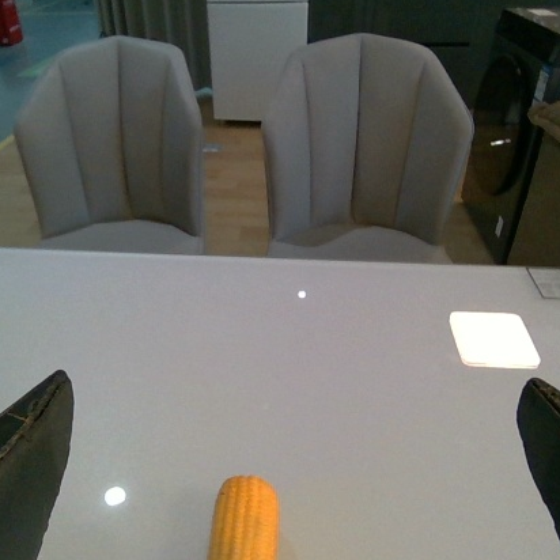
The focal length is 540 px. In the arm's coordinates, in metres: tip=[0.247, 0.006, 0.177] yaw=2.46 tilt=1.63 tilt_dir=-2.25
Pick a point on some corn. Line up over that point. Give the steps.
Corn: pixel (243, 532)
Where the gripper would land: below the picture
Error right in the picture ≈ -0.021 m
Error up in the picture ≈ 0.177 m
Picture right, in the arm's axes = (cos(yaw), sin(yaw)) = (cos(2.46), sin(2.46)) = (-0.777, 0.630)
Picture up, in the arm's axes = (-sin(yaw), cos(yaw)) = (-0.630, -0.777)
Move = error right × picture right + error up × picture up = -0.021 × (-0.777, 0.630) + 0.177 × (-0.630, -0.777) = (-0.095, -0.151) m
New position = tip + move = (0.247, 0.006) + (-0.095, -0.151) = (0.152, -0.145) m
Distance to move = √((-0.095)² + (-0.151)²) = 0.178 m
Lined up already (within 0.02 m)? 0.178 ≥ 0.02, so no
